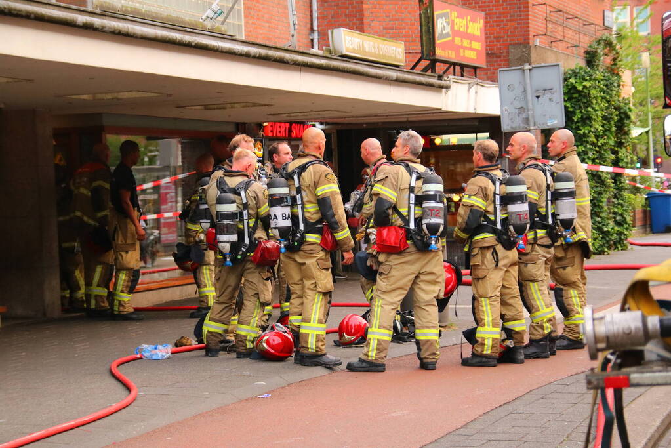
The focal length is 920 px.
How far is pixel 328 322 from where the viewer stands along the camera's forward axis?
11.0 m

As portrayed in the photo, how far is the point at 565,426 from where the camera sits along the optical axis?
19.2 ft

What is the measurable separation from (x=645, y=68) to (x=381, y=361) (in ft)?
98.1

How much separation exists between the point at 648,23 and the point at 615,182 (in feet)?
122

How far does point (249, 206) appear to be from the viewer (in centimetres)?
854

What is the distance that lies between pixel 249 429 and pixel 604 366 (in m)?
3.33

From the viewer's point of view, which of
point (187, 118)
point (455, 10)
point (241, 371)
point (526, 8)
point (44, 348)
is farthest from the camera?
point (526, 8)

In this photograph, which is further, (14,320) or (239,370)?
(14,320)

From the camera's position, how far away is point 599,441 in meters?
4.64

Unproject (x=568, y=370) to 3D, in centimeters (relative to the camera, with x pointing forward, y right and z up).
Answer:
(794, 200, -126)

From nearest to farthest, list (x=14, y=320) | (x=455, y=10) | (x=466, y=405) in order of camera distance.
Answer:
(x=466, y=405)
(x=14, y=320)
(x=455, y=10)

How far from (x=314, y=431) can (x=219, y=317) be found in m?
2.80

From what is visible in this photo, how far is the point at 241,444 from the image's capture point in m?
5.83

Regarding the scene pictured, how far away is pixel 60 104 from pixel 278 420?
247 inches

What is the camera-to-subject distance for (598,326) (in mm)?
2963

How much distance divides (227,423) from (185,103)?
20.4 feet

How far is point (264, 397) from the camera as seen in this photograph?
23.5 ft

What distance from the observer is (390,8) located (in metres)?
18.6

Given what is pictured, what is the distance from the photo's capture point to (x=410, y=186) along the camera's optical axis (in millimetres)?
7922

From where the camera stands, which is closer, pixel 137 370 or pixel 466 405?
pixel 466 405

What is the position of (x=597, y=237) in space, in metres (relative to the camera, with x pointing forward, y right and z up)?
(19.67, 5.59, -0.29)

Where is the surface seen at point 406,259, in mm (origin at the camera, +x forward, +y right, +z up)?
(7969, 617, -306)

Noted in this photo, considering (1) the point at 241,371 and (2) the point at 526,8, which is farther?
(2) the point at 526,8
